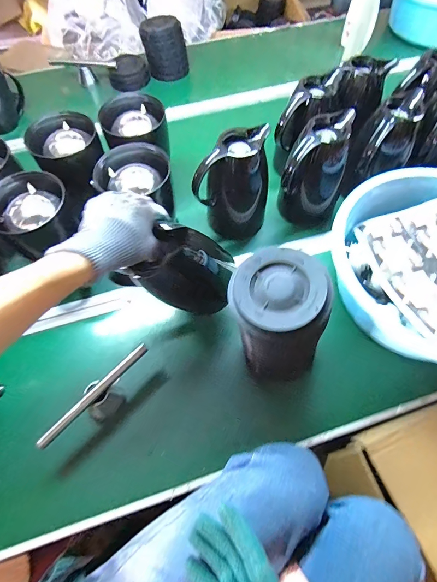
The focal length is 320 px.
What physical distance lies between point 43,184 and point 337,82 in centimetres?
60.4

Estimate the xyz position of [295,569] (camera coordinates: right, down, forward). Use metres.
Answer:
(0.091, 0.329, 0.373)

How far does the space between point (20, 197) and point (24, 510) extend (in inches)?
19.72

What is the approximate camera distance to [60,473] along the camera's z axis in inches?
19.68

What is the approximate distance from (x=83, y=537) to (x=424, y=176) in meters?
0.874

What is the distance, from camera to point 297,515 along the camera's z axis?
1.217 ft

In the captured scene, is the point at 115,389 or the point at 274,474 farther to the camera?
the point at 115,389

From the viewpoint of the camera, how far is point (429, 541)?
16.85 inches

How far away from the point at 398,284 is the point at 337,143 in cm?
27.7

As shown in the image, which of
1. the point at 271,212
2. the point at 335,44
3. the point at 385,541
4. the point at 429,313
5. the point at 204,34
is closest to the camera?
the point at 385,541

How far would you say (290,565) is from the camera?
378mm

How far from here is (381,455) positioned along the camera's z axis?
0.478 m

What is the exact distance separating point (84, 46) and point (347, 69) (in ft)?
4.169

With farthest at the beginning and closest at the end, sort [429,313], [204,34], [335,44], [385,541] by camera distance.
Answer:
[204,34] > [335,44] > [429,313] > [385,541]

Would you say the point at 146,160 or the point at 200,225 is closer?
the point at 146,160

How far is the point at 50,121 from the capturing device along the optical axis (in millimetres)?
598

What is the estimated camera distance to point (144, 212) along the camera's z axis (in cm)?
38.5

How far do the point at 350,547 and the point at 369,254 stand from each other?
44.8 centimetres

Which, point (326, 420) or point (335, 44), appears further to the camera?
point (335, 44)

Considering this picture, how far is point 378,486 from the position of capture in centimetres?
46.0

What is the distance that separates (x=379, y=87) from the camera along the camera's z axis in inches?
26.32

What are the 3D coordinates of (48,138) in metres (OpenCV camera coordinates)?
(-0.322, -0.289, 0.601)

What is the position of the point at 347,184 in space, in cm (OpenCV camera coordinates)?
(27.4, -22.6, 67.1)
